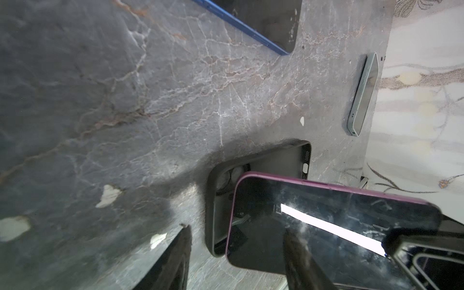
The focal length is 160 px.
**Question:** How far is the fingertip position from the black phone case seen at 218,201? Round it.
**Answer:** Approximately 4 centimeters.

**Question:** The blue-edged phone seen at 268,19, the purple-edged phone seen at 344,220: which is nearer to the fingertips?
**Answer:** Closest is the purple-edged phone.

